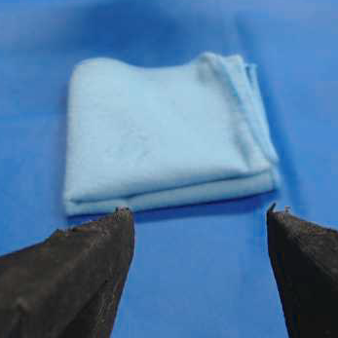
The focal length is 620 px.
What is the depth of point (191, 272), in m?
0.379
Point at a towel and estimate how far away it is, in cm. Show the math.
Position in the image: (163, 133)
Edges: (66, 138), (268, 125)
Size in the image = √((268 − 66)² + (138 − 125)²) = 202 px
Physical size ≈ 14.7 cm
Depth = focal length × physical size / size in the image = 620 × 14.7 / 202 = 45.1 cm
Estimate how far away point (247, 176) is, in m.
0.412
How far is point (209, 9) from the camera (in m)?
0.594
